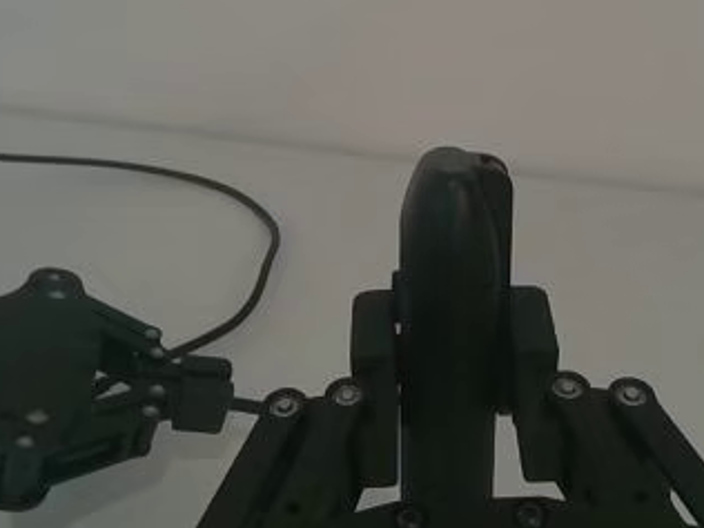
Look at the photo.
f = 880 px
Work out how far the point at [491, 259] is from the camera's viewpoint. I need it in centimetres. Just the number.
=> 15.4
